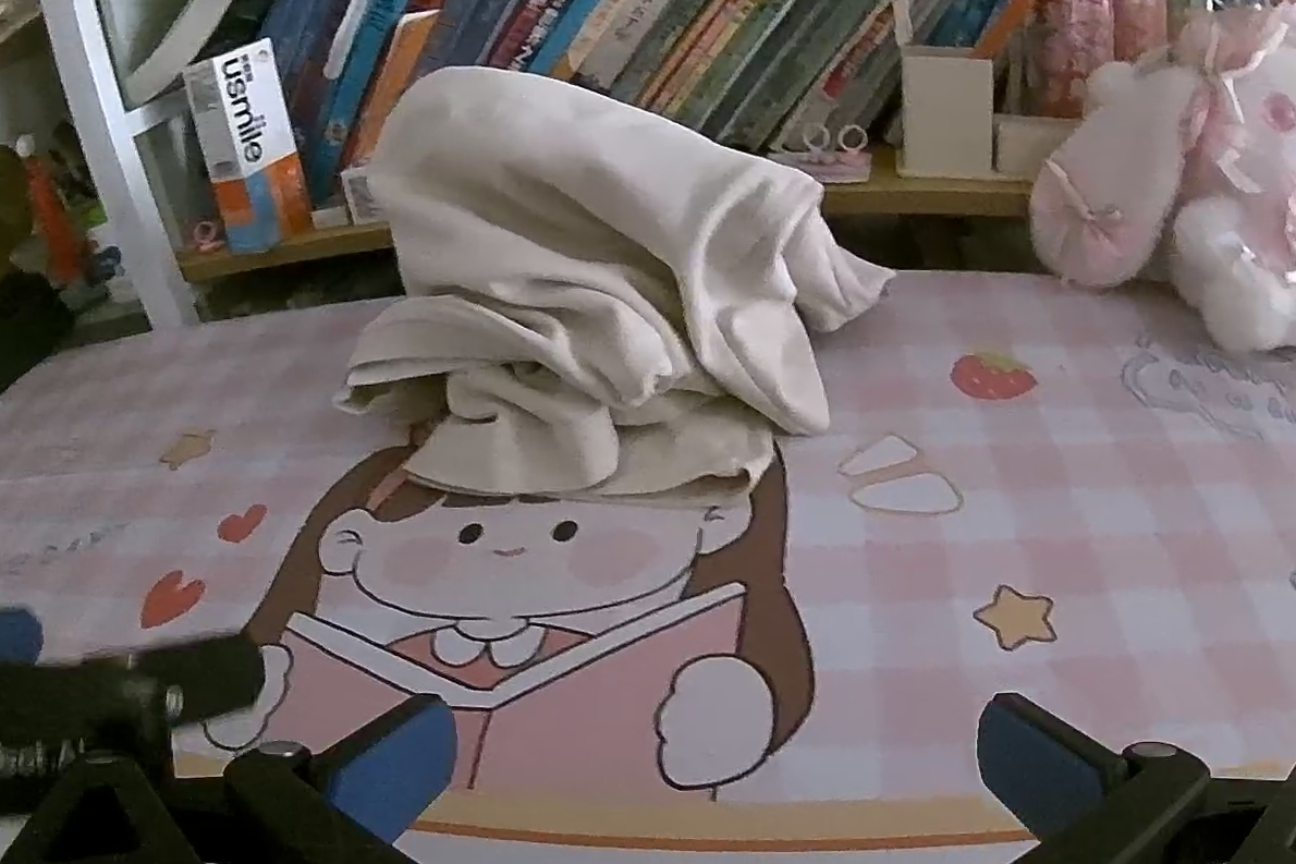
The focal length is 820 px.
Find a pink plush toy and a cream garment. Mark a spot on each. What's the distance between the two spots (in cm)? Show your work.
Pink plush toy: pixel (1250, 132), depth ~ 28.4 cm
Cream garment: pixel (615, 284), depth ~ 26.4 cm
Gap across the image ~ 29.6 cm
Depth gap = 28.4 - 26.4 = 2.0 cm
Total distance = sqrt(gap across the image**2 + depth gap**2) = sqrt(29.6**2 + 2.0**2) = 29.7 cm
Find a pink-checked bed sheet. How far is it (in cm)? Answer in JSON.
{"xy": [1250, 564], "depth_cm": 23.4}
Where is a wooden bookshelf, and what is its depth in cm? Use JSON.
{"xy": [893, 191], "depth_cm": 41.5}
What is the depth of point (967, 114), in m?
0.40
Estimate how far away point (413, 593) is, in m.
0.27
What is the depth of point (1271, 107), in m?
0.28
